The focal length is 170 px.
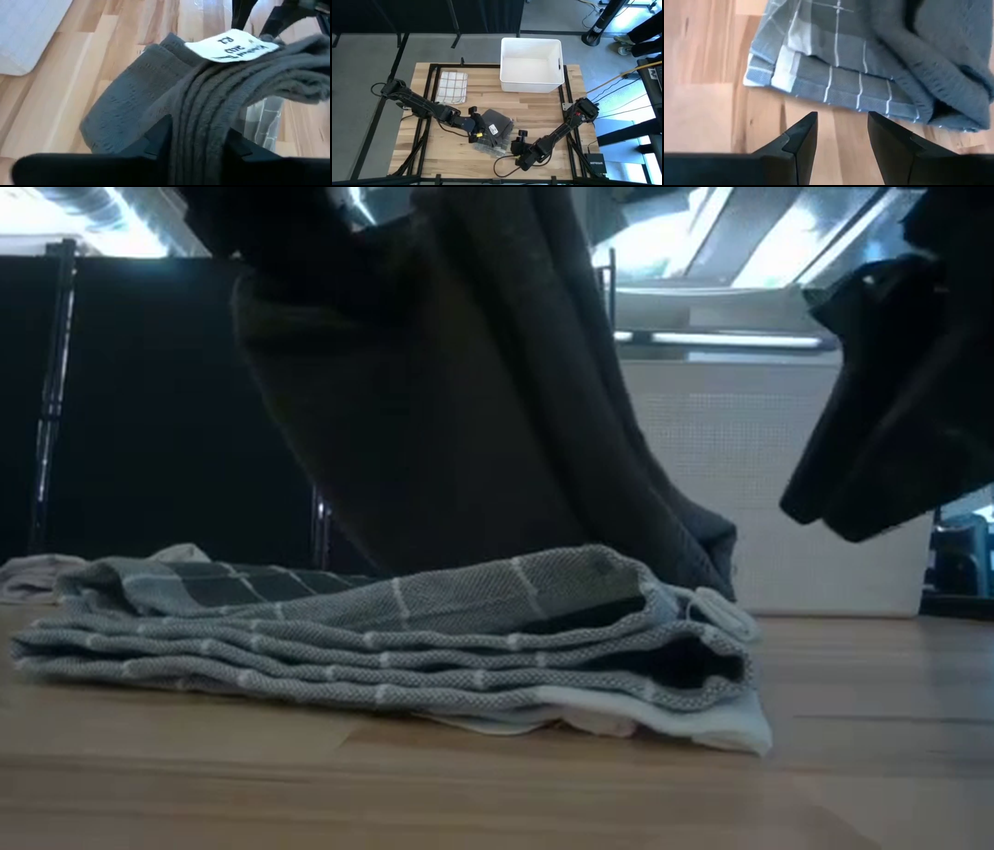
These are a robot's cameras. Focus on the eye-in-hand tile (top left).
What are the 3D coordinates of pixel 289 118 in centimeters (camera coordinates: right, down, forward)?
(19.0, 3.7, 25.4)

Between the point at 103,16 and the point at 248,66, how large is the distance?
366mm

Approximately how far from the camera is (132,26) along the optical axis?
1.156 feet

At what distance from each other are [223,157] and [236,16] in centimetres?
22.3

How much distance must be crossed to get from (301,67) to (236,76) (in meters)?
0.040

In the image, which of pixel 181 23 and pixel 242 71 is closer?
pixel 242 71

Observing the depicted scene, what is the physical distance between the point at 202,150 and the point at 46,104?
291mm

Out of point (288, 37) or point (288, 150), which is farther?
point (288, 37)

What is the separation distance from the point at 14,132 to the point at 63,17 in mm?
253

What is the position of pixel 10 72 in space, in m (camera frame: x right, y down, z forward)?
(-0.268, -0.038, 0.284)

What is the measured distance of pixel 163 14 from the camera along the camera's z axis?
14.43 inches

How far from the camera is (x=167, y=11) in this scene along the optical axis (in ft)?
1.216

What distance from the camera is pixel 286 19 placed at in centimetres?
21.5

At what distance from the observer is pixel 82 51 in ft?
1.072

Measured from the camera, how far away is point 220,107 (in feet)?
0.290

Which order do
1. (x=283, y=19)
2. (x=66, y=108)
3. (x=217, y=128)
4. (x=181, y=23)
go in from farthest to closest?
1. (x=181, y=23)
2. (x=66, y=108)
3. (x=283, y=19)
4. (x=217, y=128)

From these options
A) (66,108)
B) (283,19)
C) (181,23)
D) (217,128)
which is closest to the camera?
(217,128)

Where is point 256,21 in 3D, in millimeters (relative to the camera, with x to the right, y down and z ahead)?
(190, -153, 348)

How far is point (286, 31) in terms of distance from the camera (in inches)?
13.06

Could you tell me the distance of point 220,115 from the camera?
0.085m

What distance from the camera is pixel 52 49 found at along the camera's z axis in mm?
330

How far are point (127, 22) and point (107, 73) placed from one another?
0.432 feet

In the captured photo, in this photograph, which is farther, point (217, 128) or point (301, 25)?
point (301, 25)
